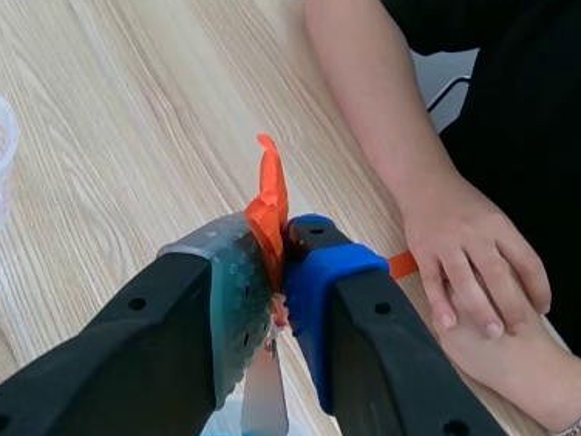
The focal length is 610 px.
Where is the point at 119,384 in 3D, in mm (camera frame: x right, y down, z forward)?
(-21, 21, 77)

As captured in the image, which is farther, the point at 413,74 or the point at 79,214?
the point at 413,74

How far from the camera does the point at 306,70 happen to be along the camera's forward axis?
0.606 m

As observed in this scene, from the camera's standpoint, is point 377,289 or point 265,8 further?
point 265,8

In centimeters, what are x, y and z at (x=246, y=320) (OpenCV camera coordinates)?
(-0.8, 2.0, 11.9)

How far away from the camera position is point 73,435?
0.068 meters

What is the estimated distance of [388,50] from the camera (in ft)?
1.819

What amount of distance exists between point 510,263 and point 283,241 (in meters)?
0.353

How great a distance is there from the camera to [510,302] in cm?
42.0

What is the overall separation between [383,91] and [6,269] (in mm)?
332

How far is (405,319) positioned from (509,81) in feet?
1.694

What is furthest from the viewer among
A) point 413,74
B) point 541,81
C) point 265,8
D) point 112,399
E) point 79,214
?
point 265,8

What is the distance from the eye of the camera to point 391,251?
0.509m

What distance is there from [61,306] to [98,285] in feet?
0.091

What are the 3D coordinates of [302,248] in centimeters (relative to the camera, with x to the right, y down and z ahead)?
(0.2, 0.6, 11.6)

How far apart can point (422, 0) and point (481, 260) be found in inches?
10.33

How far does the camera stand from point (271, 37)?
61.7cm

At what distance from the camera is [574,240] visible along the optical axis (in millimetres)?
554

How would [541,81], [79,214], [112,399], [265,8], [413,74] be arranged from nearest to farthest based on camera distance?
[112,399] < [79,214] < [541,81] < [413,74] < [265,8]

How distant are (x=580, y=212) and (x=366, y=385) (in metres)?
0.521

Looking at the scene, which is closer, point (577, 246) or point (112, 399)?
point (112, 399)

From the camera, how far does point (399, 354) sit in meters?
0.077

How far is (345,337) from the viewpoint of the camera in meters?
0.093
